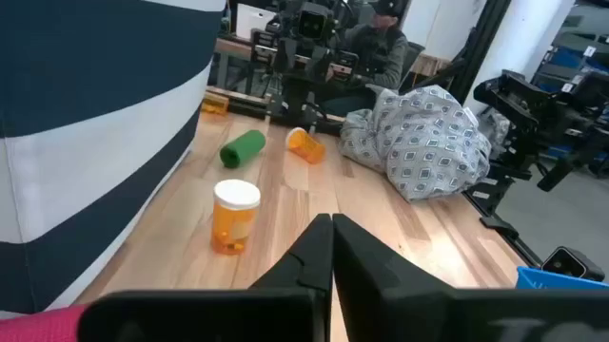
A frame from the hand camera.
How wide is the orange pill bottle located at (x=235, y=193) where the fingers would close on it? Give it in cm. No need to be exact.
4 cm
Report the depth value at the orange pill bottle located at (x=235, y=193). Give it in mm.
309 mm
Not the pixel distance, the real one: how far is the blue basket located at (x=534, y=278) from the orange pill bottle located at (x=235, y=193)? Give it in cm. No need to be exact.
33 cm
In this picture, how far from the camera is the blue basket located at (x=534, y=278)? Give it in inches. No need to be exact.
13 in
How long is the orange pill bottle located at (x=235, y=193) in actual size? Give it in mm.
80 mm
